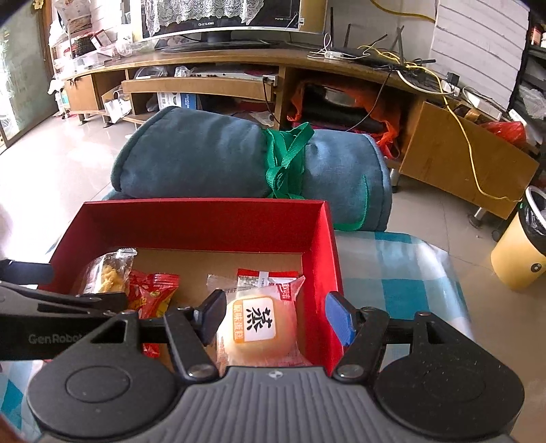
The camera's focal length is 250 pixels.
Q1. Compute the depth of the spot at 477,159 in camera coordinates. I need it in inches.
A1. 20.0 inches

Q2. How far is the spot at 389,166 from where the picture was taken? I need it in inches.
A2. 27.9 inches

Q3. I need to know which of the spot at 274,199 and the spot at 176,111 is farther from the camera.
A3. the spot at 176,111

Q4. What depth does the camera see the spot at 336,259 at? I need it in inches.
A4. 7.5 inches

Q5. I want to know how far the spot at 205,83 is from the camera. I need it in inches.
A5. 26.3 inches

